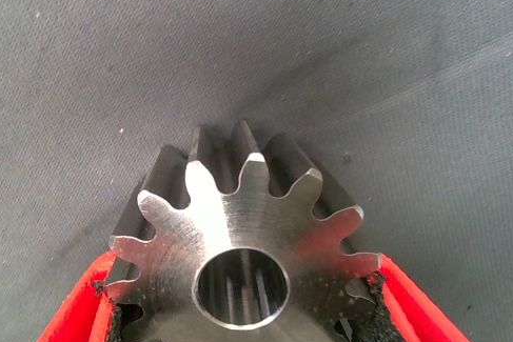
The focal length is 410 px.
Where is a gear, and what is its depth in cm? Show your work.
Pixel: (231, 310)
Edges: (138, 203), (338, 321)
Apparent size = sqrt((338 - 138)^2 + (321 - 203)^2) = 232 px
Real size: about 4.3 cm
Depth = focal length * real size / apparent size = 410 * 4.3 / 232 = 7.6 cm
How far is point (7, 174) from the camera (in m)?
0.10
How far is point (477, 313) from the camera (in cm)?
12.1
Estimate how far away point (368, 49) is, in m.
0.10
